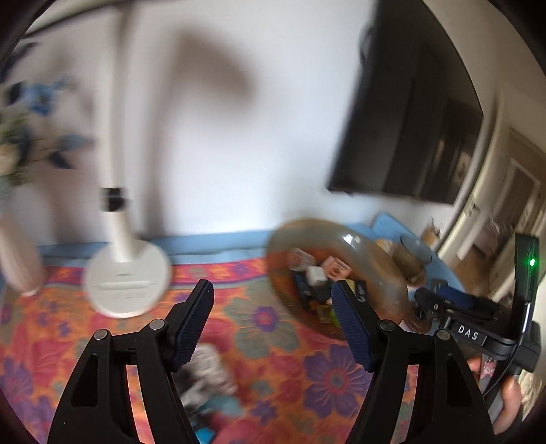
[request] Judge whether pixel (258, 181) lies more than 30 centimetres away from the camera. True or false?
[reply] true
[request] What's the range from the camera to pixel (387, 121) in cm?
[reply] 32.1 centimetres
[request] distance pixel (339, 57) and pixel (309, 388)
[cm]
[reply] 56.1 centimetres
